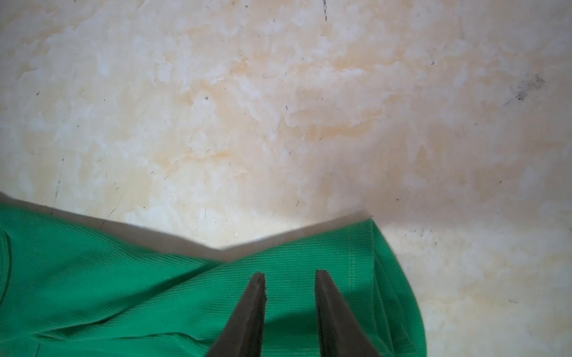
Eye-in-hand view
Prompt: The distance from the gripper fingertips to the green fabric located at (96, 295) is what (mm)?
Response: It's 177 mm.

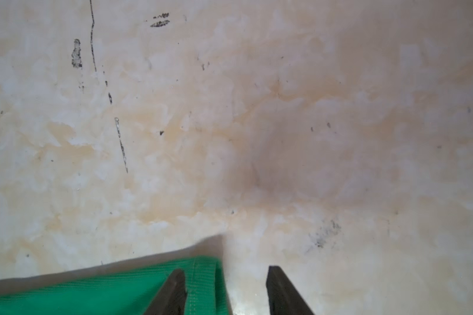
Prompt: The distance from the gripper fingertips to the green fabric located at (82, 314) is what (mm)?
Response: It's 145 mm.

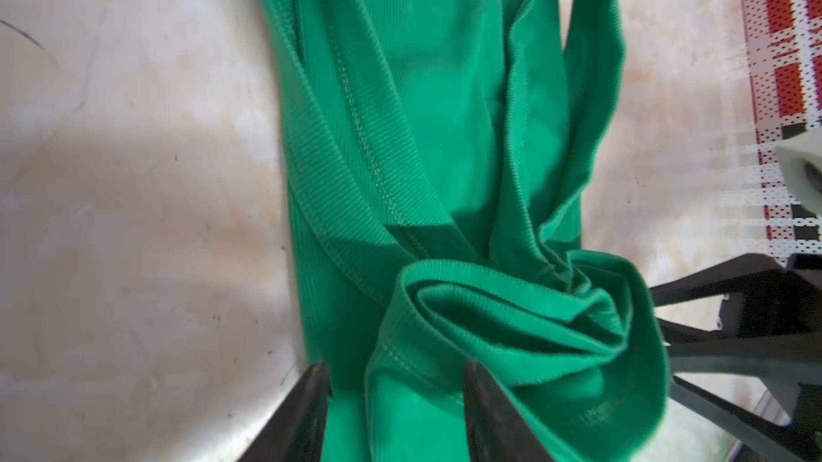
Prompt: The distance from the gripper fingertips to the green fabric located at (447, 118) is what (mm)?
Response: It's 102 mm.

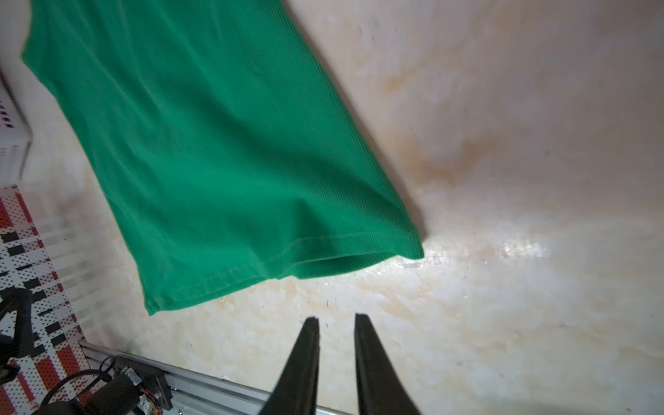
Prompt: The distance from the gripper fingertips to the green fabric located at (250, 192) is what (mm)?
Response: It's 129 mm.

